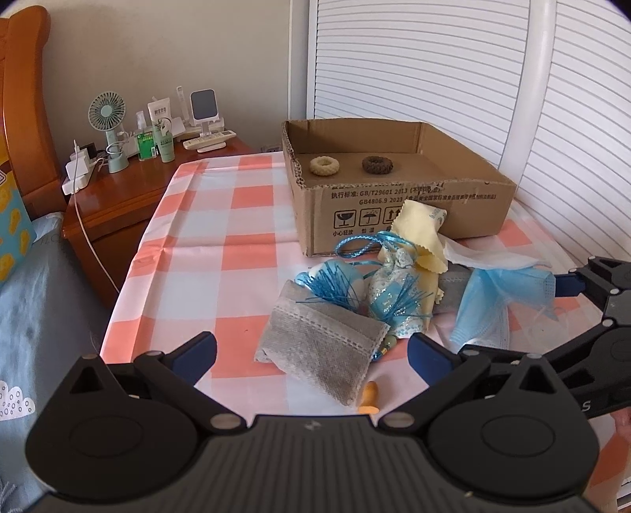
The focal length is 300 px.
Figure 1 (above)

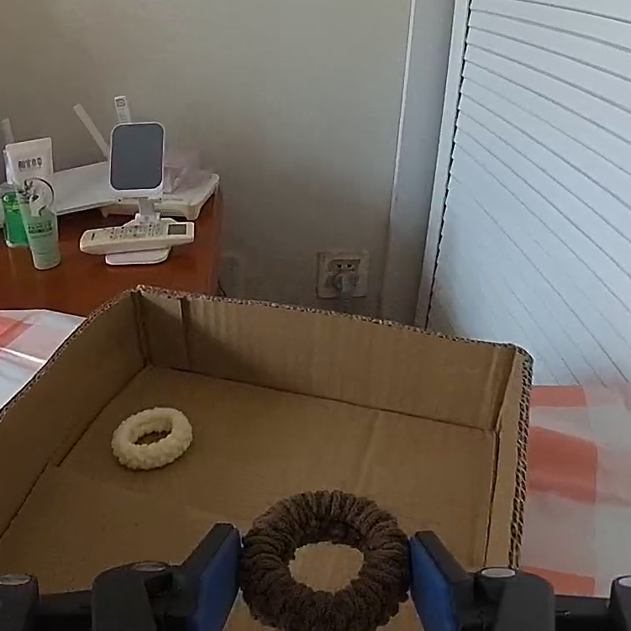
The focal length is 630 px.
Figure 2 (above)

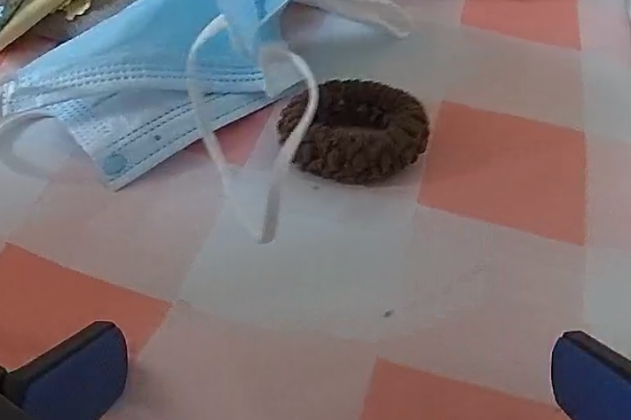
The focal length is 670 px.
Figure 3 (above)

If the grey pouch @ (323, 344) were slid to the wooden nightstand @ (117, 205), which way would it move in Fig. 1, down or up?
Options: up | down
up

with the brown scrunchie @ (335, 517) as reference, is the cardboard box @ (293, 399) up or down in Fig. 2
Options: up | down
up

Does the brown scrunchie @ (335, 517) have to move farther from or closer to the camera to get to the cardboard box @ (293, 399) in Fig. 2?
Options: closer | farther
farther

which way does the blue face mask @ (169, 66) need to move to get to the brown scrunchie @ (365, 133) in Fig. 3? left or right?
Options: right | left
right

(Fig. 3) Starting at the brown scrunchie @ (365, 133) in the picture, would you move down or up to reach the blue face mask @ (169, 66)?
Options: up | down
up

